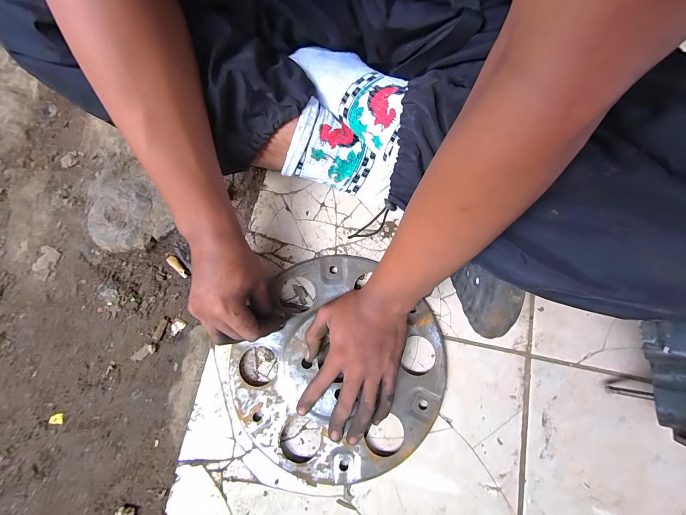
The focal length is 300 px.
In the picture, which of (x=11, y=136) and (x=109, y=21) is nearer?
(x=109, y=21)

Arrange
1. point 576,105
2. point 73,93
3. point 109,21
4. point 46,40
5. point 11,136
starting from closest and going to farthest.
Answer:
point 576,105 < point 109,21 < point 46,40 < point 73,93 < point 11,136

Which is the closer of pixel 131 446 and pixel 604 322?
pixel 131 446

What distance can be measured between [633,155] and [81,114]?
67.0cm

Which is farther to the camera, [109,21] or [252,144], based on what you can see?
[252,144]

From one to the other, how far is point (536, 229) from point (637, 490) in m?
0.362

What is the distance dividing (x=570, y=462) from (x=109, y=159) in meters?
0.713

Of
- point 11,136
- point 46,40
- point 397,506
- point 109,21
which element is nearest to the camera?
point 109,21

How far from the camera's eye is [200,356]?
0.380 meters

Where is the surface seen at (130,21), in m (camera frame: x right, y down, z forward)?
(-0.148, -0.164, 0.209)

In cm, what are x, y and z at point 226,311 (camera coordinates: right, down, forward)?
(-11.6, 5.4, 30.0)

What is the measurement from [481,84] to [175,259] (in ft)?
1.315

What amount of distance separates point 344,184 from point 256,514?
1.303ft

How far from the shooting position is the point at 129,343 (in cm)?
38.4

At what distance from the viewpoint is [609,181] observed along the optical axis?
0.189m

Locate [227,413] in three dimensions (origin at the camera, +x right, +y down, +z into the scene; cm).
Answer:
(-14.0, 19.0, 36.6)

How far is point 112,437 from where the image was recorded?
35.8 centimetres

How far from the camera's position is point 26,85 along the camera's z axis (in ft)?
1.544

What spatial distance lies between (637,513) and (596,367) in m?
0.156

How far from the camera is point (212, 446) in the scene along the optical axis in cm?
35.8

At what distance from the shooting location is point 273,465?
35.0 cm

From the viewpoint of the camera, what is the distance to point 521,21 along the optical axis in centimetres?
14.3

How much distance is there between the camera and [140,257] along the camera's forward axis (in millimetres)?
409
